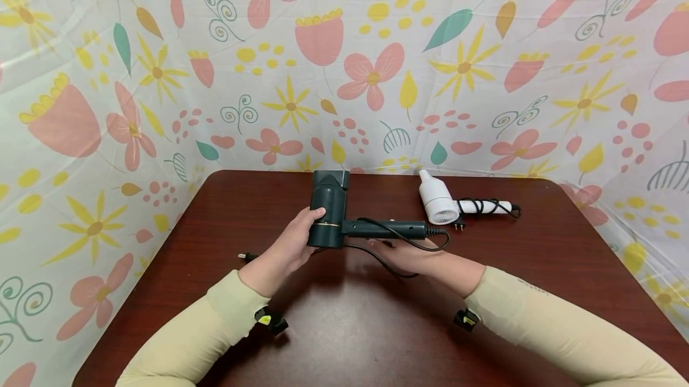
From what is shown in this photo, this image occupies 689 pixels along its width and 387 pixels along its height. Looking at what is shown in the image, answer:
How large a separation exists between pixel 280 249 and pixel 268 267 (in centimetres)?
3.4

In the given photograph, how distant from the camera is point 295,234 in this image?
40.4 centimetres

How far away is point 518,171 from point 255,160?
0.748 meters

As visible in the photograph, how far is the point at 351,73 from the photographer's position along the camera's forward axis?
1.697ft

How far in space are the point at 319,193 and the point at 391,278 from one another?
24.5cm

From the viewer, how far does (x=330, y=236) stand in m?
0.430

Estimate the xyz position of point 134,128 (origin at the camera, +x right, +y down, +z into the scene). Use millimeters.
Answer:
(-346, -125, 441)

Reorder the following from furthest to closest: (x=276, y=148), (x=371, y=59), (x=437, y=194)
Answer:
(x=276, y=148) → (x=437, y=194) → (x=371, y=59)

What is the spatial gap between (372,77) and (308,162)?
316mm

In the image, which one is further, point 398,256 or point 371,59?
point 371,59

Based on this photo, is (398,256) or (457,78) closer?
(398,256)

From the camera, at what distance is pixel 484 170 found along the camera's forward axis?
710 millimetres

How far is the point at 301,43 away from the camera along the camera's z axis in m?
0.475

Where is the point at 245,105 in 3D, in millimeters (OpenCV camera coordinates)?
(-210, -230, 602)

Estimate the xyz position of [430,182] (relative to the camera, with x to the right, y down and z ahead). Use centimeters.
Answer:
(24.2, -3.2, 65.0)

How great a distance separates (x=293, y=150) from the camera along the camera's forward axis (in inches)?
27.83

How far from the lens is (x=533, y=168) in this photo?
703 mm

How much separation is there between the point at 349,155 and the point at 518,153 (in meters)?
0.435

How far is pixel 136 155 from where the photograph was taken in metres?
0.444

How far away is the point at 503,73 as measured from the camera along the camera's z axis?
48.4 centimetres

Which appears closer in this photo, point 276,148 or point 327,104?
point 327,104

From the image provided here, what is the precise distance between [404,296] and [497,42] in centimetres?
53.8

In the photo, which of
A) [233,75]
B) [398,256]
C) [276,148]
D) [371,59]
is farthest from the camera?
[276,148]
